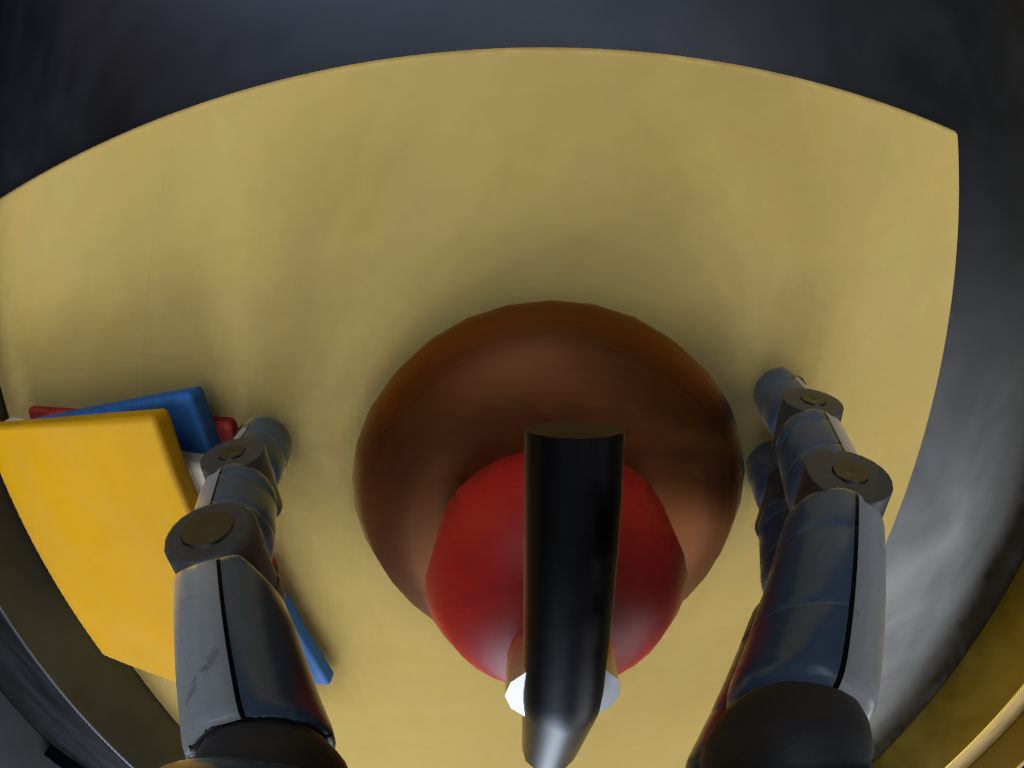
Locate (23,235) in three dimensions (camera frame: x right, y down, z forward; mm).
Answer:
(-195, -59, 108)

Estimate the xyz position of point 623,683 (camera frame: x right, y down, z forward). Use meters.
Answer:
(0.046, 0.124, 0.164)

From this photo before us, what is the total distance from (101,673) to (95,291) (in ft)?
0.772

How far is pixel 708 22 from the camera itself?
9.1 centimetres

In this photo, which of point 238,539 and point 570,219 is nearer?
point 238,539

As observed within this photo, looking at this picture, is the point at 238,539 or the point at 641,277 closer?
the point at 238,539

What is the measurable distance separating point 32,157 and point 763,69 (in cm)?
26.0

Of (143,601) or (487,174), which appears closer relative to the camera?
(487,174)

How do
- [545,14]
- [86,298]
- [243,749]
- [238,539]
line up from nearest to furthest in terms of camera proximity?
[243,749], [238,539], [545,14], [86,298]

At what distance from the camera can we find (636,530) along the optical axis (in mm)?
80

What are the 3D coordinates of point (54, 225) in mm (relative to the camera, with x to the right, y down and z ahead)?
(-168, -58, 107)

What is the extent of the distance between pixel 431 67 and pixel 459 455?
9.3 centimetres

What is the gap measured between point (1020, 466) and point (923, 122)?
0.594ft

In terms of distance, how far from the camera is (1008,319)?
111mm

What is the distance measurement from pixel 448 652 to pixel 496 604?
0.106m

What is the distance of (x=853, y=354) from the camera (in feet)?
0.379

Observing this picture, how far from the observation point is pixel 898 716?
0.672 feet

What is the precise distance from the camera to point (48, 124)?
0.097m

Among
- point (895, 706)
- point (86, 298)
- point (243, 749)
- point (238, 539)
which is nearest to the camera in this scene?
point (243, 749)

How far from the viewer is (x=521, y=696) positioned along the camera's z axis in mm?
69

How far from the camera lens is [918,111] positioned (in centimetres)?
9.2

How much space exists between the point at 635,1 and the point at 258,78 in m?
0.104

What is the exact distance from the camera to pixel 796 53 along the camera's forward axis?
9.2 centimetres
